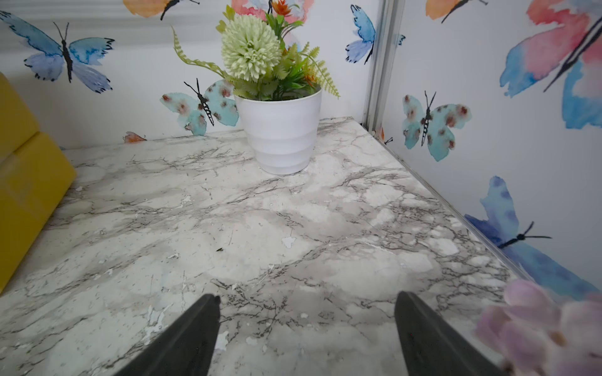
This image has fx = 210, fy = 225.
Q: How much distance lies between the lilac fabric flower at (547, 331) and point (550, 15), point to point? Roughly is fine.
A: Straight line: 28 cm.
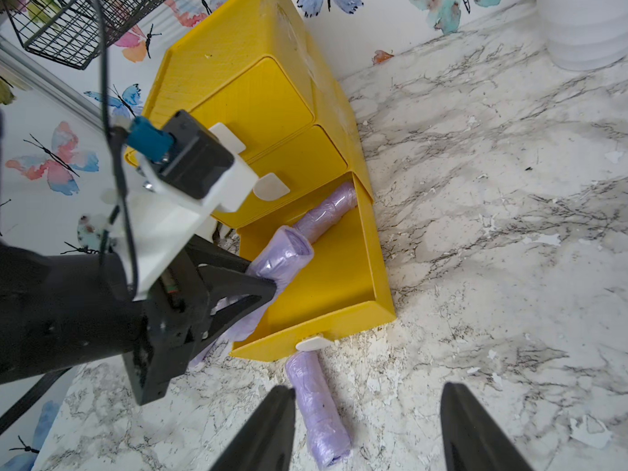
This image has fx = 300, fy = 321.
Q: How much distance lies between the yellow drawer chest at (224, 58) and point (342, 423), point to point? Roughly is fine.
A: Straight line: 37 cm.
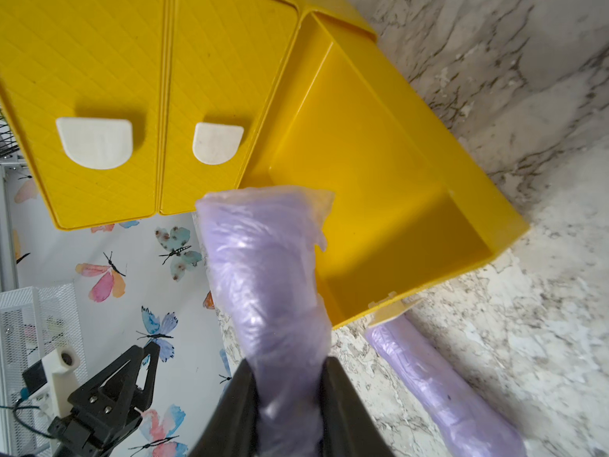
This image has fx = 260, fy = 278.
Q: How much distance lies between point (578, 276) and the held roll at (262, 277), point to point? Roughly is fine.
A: Straight line: 17 cm.
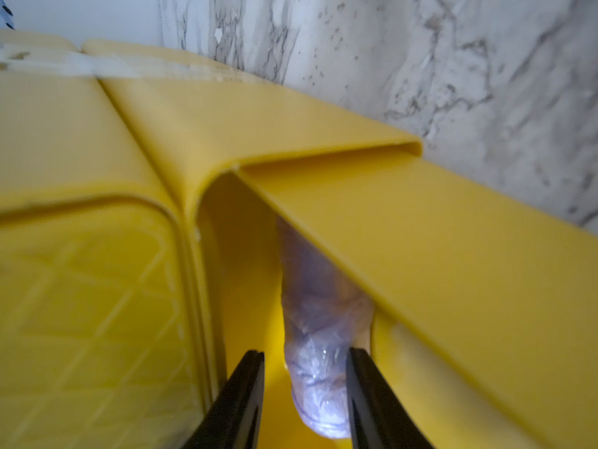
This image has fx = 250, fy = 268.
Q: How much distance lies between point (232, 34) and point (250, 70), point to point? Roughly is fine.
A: Straight line: 3 cm.
